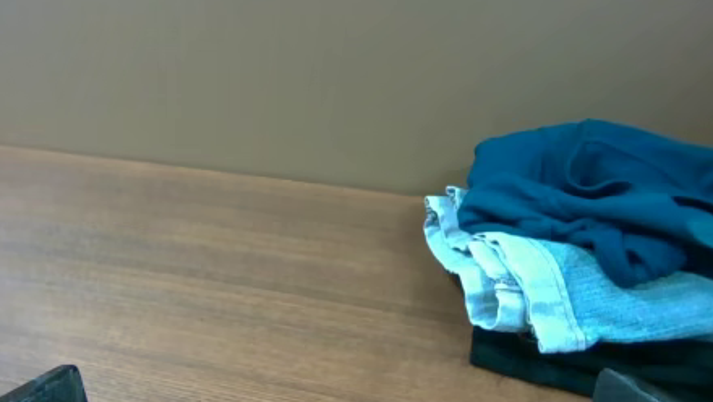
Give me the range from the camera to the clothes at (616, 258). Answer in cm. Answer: Around 36.1 cm.
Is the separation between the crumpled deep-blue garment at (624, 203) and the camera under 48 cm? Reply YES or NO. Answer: YES
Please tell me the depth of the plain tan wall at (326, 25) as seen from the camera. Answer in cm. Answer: Depth: 56.4 cm.
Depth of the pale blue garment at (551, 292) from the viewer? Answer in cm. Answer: Around 36.0 cm.
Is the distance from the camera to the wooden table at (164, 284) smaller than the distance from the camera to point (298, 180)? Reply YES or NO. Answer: YES
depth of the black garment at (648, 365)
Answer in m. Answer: Approximately 0.349 m.
